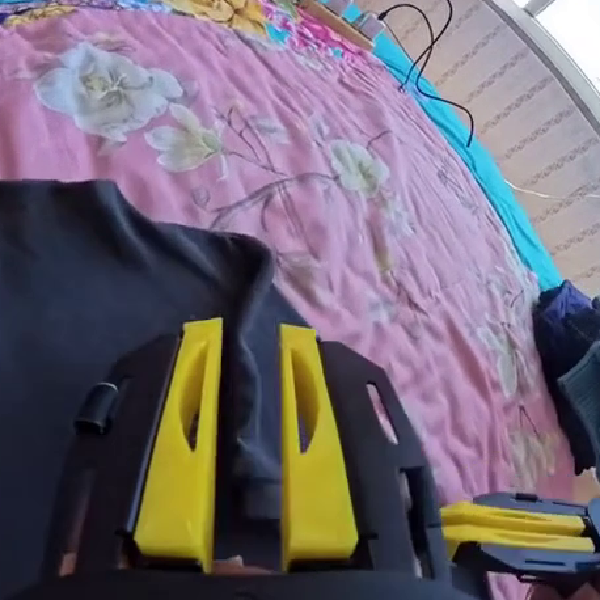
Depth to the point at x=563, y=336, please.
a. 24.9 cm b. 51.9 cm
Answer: b
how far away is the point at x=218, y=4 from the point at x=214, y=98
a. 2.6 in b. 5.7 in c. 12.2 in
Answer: c
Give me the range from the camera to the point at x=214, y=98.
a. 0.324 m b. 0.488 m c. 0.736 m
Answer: a
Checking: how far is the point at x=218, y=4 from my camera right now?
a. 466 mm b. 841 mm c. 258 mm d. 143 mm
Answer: a
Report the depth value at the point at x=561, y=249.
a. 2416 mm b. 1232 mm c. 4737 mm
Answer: b
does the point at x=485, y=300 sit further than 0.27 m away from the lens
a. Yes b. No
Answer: a
